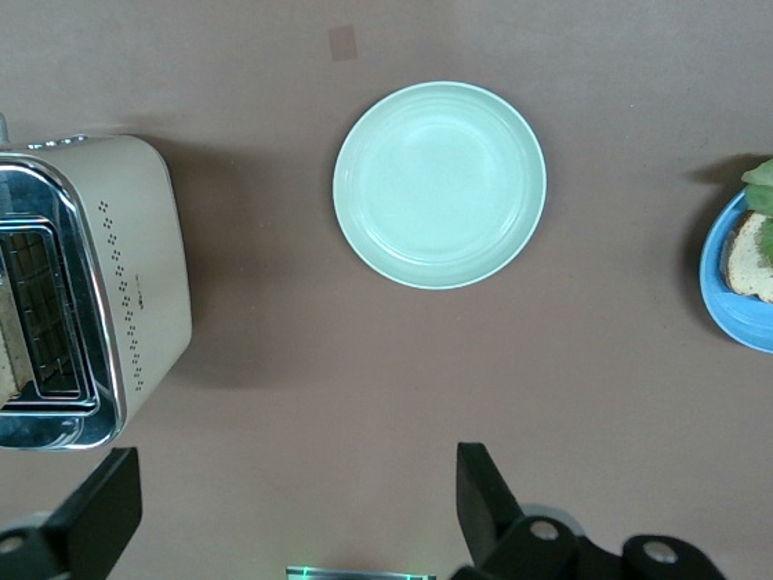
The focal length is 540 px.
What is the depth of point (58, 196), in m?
0.377
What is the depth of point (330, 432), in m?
0.634
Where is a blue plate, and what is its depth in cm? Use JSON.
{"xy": [743, 316], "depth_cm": 53.1}
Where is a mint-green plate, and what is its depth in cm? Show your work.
Position in the image: (439, 171)
Endpoints: (333, 185), (545, 185)
Apparent size = 545 − 333 = 212 px
True size ≈ 20.2 cm
Depth = focal length × true size ÷ apparent size = 540 × 20.2 ÷ 212 = 51.5 cm
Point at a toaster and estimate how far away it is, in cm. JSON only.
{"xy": [69, 220], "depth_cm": 38.3}
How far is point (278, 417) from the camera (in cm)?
63.4
